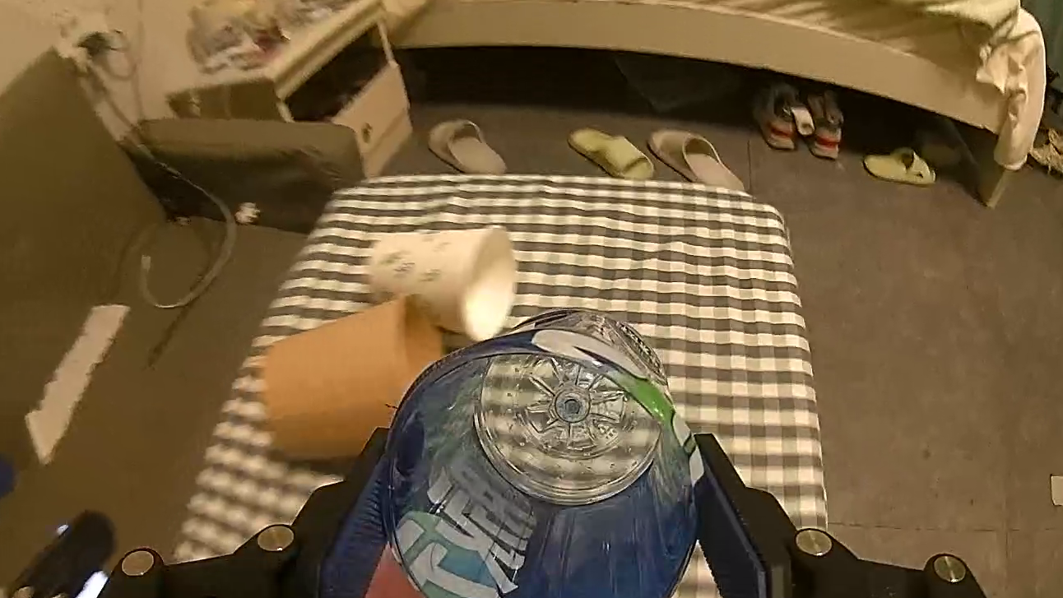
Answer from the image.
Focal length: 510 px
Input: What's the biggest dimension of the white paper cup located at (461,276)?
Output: 9.4 cm
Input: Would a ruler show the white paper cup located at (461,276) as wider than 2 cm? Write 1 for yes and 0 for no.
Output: 1
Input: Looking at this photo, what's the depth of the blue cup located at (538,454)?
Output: 9.1 cm
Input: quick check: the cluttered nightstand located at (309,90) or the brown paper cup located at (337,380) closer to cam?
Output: the brown paper cup
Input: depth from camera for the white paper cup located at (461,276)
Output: 28.5 cm
